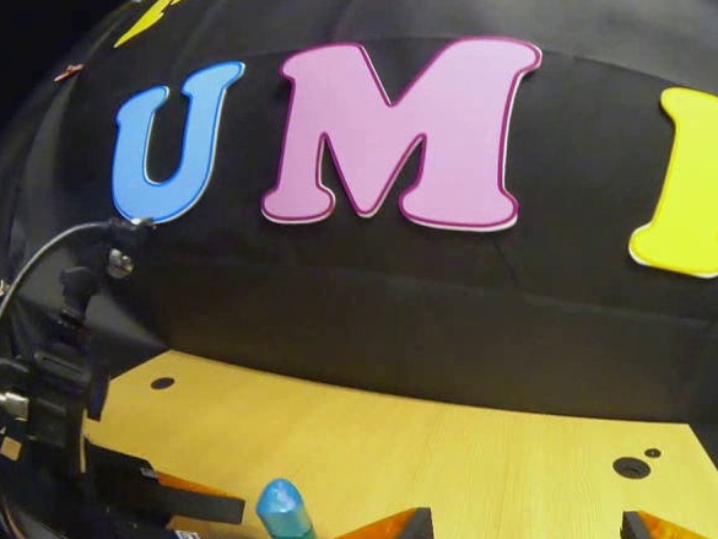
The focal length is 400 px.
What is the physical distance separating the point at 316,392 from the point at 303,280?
0.215m

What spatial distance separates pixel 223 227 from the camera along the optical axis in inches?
24.63

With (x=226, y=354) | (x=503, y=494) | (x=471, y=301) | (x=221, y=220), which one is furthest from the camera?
(x=226, y=354)

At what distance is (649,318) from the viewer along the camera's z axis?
0.421 metres

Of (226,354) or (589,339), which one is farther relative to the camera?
(226,354)

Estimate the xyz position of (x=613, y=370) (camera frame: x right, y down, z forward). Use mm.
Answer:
(361, 160, 459)

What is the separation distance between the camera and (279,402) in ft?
1.996

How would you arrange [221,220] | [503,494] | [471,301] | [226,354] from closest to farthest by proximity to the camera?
[503,494], [471,301], [221,220], [226,354]

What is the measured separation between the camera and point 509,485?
373 millimetres

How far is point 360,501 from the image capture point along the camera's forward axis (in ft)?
1.222

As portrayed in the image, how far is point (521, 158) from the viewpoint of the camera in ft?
1.457

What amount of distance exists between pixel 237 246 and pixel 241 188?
0.334 ft

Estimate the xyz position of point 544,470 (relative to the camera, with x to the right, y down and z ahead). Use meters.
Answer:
(0.216, 0.287, 0.389)

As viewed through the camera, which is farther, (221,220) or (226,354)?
(226,354)

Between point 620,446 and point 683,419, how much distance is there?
0.151 metres

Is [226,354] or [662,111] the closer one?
[662,111]

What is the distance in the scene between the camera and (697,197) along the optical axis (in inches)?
14.30

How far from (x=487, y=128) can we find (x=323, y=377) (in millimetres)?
497

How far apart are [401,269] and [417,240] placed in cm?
5.1

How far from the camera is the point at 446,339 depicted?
0.541m

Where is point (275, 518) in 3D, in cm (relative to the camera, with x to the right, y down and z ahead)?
(-8.2, 18.9, 23.0)

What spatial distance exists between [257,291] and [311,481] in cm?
34.3

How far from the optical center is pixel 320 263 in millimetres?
577
